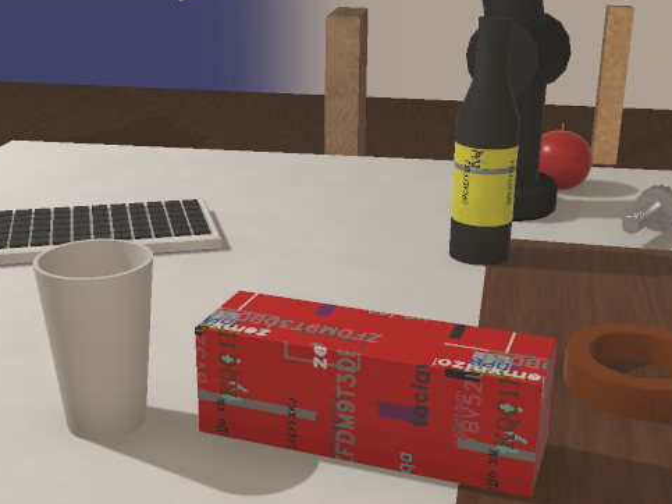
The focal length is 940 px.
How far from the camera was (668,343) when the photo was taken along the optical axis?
0.698 meters

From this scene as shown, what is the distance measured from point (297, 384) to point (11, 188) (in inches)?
26.51

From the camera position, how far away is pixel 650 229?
3.328 feet

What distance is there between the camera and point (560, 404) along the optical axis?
0.653m

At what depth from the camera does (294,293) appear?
838 millimetres

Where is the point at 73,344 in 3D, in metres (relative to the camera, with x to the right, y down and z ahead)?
(-0.159, 0.056, 0.577)

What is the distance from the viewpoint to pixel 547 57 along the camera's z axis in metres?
0.986

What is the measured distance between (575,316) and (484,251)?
0.135 m

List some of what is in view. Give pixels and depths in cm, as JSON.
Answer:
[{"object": "bottle", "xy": [486, 153], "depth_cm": 86.8}, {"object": "keyboard", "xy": [59, 226], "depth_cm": 94.9}, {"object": "box", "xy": [377, 389], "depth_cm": 55.9}, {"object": "cup", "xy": [99, 332], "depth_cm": 57.3}]

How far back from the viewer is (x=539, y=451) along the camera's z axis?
1.834 feet

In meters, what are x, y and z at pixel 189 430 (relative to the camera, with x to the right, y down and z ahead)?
(-0.095, 0.117, 0.618)

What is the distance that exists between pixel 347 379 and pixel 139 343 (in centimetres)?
13.4

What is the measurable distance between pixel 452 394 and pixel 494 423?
0.096 feet

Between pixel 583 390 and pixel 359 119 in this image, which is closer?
pixel 583 390

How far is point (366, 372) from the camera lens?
0.558 metres

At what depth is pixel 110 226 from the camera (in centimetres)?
96.0
